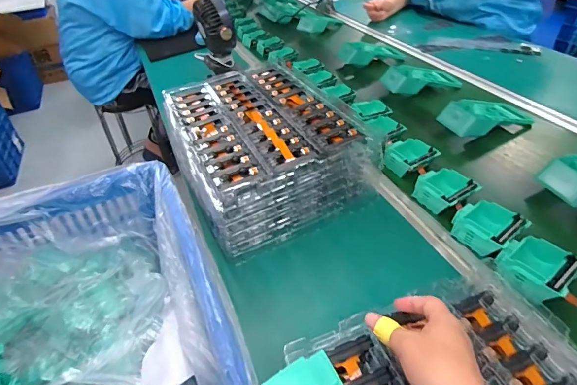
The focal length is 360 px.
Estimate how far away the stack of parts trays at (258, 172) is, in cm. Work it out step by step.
Opposite edges: (200, 205), (363, 122)
True size ~ 34.2 cm
Size in the image = sqrt((363 - 200)**2 + (205 - 122)**2) = 183 px
Depth = focal length * true size / size in the image = 360 * 34.2 / 183 = 67.3 cm
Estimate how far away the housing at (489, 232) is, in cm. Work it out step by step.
Opposite edges: (461, 208), (507, 242)
True size ~ 8.5 cm
Size in the image = sqrt((507 - 461)**2 + (242 - 208)**2) = 57 px
Depth = focal length * true size / size in the image = 360 * 8.5 / 57 = 53.7 cm
